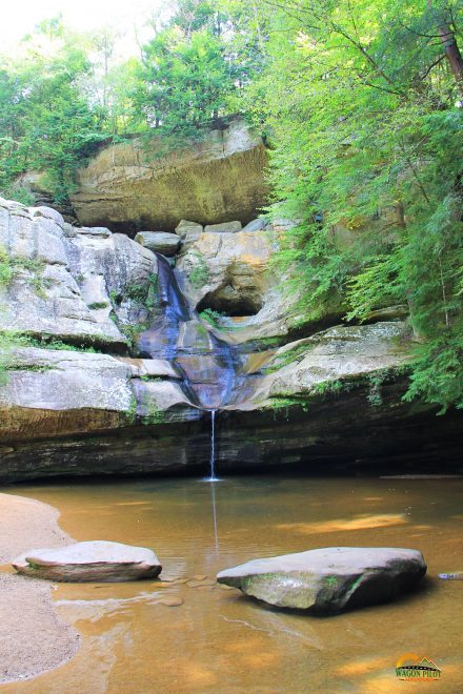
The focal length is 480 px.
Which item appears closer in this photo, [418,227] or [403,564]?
[403,564]

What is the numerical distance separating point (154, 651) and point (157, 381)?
10007 millimetres

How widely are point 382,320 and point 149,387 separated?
250 inches

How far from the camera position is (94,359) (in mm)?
12555

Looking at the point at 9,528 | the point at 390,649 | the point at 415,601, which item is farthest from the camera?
the point at 9,528

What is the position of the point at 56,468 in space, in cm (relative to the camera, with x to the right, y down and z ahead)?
(-453, 314, 1250)

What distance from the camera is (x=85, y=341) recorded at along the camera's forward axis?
13492mm

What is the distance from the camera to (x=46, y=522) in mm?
7211

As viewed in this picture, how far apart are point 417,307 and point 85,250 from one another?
1193 cm

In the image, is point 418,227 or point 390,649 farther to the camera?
point 418,227

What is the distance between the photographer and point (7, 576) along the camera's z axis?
4.56 meters

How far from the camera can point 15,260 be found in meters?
14.3

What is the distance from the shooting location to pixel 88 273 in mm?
16703

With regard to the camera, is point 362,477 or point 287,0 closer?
point 287,0

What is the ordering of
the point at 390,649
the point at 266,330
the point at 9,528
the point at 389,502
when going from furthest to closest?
the point at 266,330, the point at 389,502, the point at 9,528, the point at 390,649

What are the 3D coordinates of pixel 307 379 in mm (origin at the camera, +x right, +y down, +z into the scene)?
(1849, 778, 11711)

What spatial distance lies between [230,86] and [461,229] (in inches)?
651

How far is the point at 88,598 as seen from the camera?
13.4 ft

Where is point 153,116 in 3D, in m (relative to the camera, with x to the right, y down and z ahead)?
(-3.61, -10.62, 22.22)

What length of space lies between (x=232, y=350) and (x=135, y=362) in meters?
3.40

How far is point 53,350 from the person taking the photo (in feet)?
41.0

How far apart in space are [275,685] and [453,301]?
7.64 meters

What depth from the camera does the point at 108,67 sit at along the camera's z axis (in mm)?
27281
